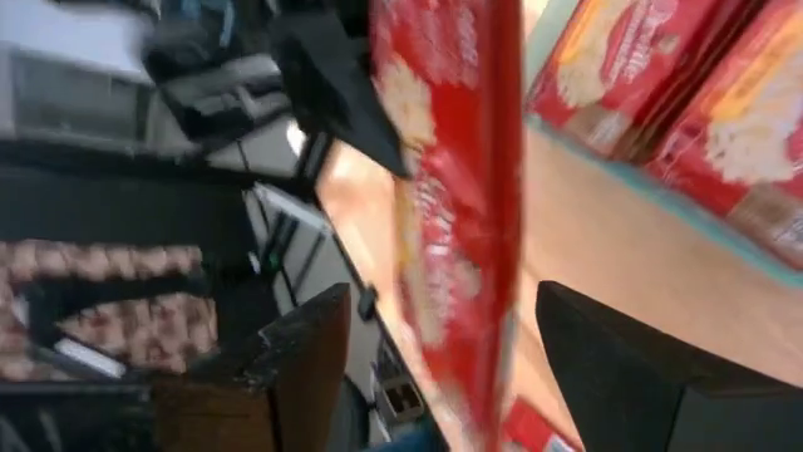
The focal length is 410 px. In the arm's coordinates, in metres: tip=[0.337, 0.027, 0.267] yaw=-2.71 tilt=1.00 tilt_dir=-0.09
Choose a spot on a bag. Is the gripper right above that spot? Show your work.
Bag: pixel (458, 239)
Spot straight below the gripper: (742, 275)
Error right in the image: about -0.018 m
Error up in the image: about 0.017 m
Image right, in the arm's axes = (cos(yaw), sin(yaw)) = (cos(-2.71), sin(-2.71)) = (-0.908, -0.418)
Image up, in the arm's axes = (-sin(yaw), cos(yaw)) = (0.418, -0.908)
Move = error right * image right + error up * image up = -0.018 * (-0.908, -0.418) + 0.017 * (0.418, -0.908) = (0.023, -0.008) m
New position = tip + move = (0.337, 0.027) + (0.023, -0.008) = (0.360, 0.019) m
Length of the move = sqrt(0.023^2 + (-0.008)^2) = 0.024 m
Lined up (within 0.02 m)? 0.024 >= 0.02, so no
